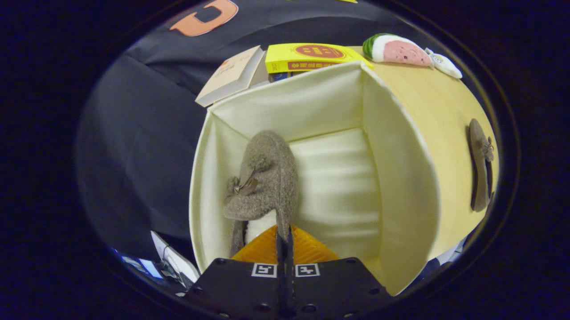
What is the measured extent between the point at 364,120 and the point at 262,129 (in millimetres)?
143

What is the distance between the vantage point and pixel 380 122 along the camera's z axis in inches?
4.55

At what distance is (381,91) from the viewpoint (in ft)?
0.273

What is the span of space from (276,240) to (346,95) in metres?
0.175

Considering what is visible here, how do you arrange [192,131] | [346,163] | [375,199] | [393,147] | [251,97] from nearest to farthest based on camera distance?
[393,147] < [251,97] < [375,199] < [346,163] < [192,131]

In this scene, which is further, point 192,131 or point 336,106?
point 192,131

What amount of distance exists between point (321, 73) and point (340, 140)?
0.136 metres

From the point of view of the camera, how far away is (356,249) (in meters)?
0.147

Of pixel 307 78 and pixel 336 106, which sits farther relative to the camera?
pixel 336 106

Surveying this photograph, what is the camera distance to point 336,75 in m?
0.103

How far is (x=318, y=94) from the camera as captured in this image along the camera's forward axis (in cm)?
13.0

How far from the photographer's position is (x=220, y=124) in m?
0.154

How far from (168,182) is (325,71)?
0.761m

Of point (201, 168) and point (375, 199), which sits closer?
point (201, 168)

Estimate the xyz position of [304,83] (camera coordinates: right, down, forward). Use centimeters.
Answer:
(1.5, -8.5, 11.4)

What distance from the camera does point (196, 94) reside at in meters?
0.629

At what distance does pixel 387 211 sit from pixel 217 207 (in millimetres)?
196

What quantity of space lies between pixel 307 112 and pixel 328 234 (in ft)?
0.611

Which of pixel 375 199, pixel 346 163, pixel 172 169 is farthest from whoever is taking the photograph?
pixel 172 169

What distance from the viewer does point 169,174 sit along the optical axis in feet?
1.674

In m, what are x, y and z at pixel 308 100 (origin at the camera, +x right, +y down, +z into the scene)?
(0.020, -0.076, 0.140)

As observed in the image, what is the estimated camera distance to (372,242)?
0.470ft

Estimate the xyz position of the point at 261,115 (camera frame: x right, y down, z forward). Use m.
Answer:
(-0.034, -0.065, 0.162)
